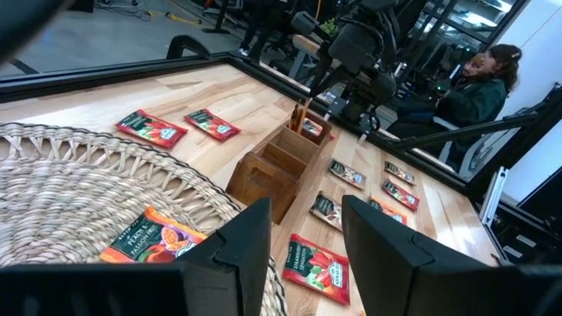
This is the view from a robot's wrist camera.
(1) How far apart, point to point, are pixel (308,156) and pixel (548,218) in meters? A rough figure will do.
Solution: About 0.76 metres.
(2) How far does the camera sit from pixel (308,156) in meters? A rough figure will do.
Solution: 0.46 metres, roughly.
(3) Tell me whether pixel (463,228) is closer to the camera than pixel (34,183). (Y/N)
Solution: N
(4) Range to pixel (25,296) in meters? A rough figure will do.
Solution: Looks like 0.04 metres.
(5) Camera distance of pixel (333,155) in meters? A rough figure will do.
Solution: 0.57 metres or so.
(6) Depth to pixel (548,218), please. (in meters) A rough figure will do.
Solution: 0.76 metres, roughly.
